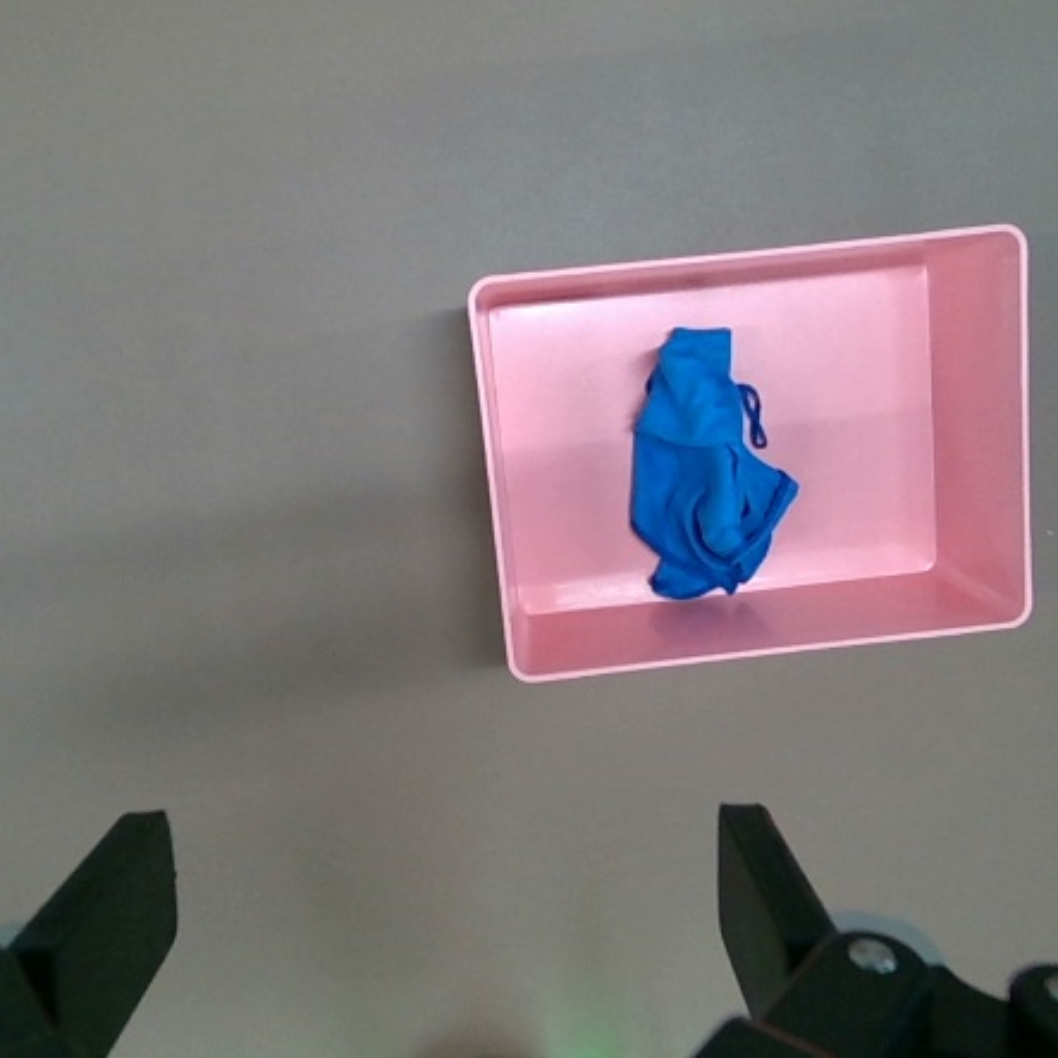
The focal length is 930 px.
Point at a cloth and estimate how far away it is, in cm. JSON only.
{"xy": [710, 502], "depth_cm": 59.1}
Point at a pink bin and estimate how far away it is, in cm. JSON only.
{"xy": [880, 347], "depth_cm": 63.0}
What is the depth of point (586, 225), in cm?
61.0
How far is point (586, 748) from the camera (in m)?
0.670
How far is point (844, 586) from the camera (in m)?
0.649
